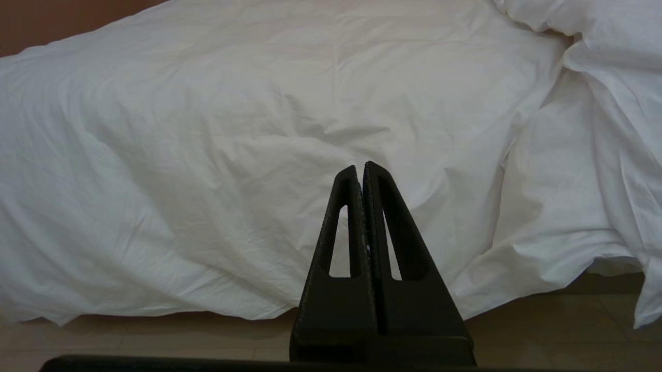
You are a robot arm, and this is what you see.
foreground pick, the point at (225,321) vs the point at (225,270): The point at (225,270)
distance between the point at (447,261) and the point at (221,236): 345 mm
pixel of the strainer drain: No strainer drain in view
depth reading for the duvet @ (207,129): 511 mm
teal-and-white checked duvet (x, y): Not in frame
